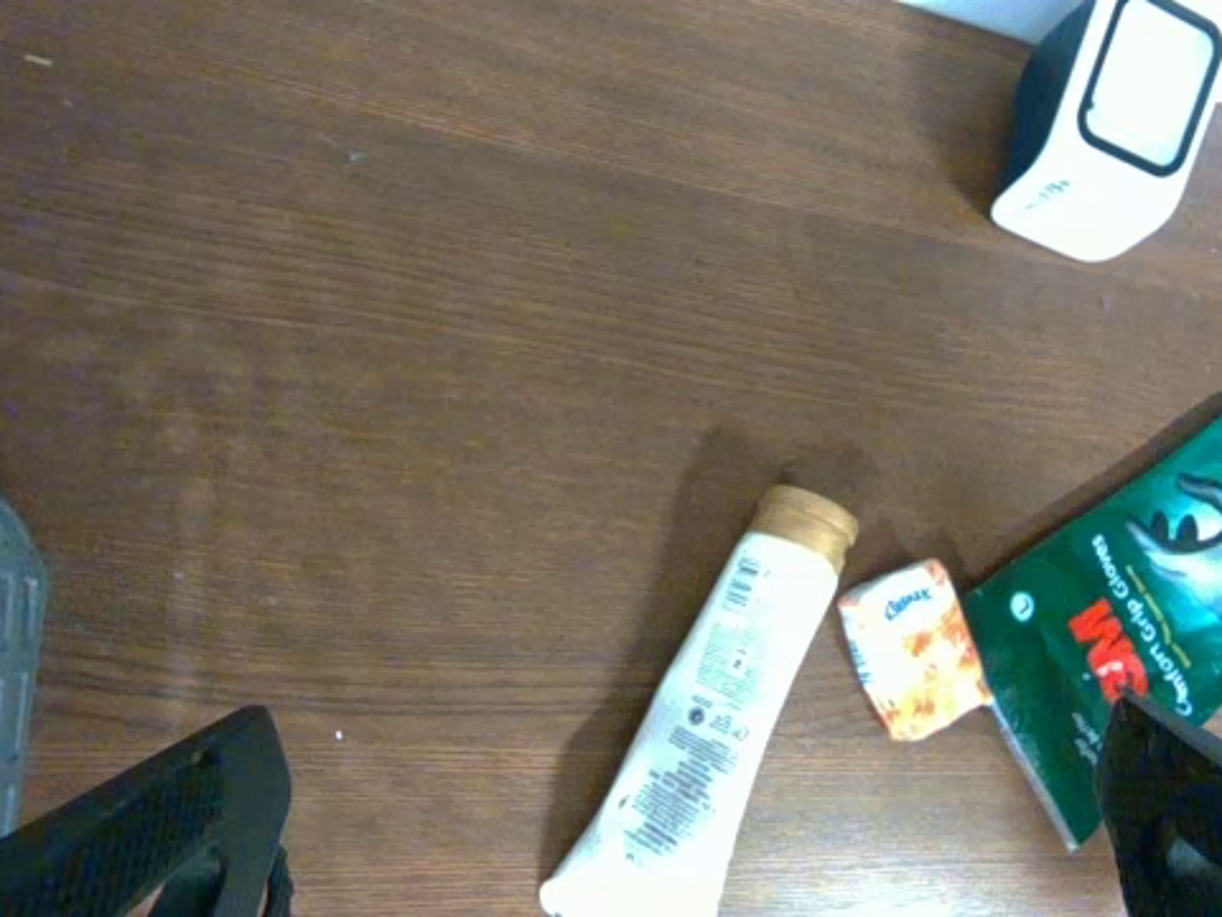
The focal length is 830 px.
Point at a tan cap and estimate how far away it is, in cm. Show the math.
Pixel: (800, 518)
Opposite edges: (761, 499), (852, 545)
Size in the image = √((852 - 761)² + (545 - 499)²) = 102 px
Physical size ≈ 4.6 cm
Distance from the camera = focal length · physical size / size in the image = 830 · 4.6 / 102 = 37.4 cm
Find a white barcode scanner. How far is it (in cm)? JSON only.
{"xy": [1116, 87], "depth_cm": 43.2}
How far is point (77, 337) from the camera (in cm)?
33.0
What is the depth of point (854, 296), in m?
0.449
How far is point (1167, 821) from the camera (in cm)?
8.2
